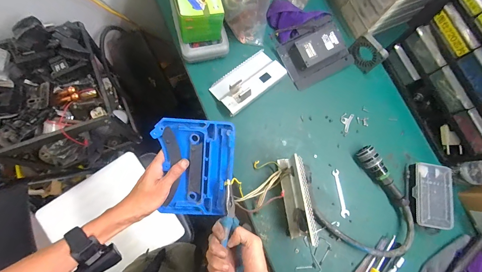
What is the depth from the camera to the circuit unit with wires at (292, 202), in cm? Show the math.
Opposite edges: (294, 153), (294, 238)
Actual span across the line of sight: about 20.1 cm
Apparent span = 238 - 153 = 85 px
Focal length: about 240 px
Distance = focal length * actual span / apparent span = 240 * 20.1 / 85 = 56.8 cm
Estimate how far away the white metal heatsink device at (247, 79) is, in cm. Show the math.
Opposite edges: (221, 102), (276, 60)
Actual span across the line of sight: about 18.5 cm
Apparent span = sqrt((276 - 221)^2 + (102 - 60)^2) = 69 px
Distance = focal length * actual span / apparent span = 240 * 18.5 / 69 = 64.3 cm
